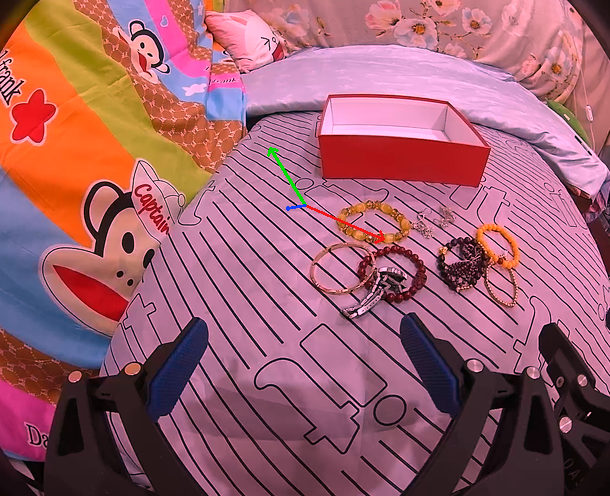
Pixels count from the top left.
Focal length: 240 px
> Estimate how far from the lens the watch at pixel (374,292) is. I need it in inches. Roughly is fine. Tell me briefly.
About 8 inches from the camera.
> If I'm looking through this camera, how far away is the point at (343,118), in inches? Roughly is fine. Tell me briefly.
Roughly 16 inches from the viewpoint.
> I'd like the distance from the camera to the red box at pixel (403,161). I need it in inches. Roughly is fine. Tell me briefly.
Approximately 11 inches.
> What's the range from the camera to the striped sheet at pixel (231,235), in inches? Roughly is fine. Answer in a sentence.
It's roughly 11 inches from the lens.
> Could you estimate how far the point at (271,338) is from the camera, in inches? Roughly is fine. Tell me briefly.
About 8 inches from the camera.
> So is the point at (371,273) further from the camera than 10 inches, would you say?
No
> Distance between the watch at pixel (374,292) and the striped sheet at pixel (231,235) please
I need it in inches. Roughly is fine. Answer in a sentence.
It's about 7 inches.
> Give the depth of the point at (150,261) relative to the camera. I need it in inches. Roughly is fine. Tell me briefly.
Depth: 10 inches.
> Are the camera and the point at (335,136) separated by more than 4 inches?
Yes
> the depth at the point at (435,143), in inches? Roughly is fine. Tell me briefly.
Somewhere near 9 inches.
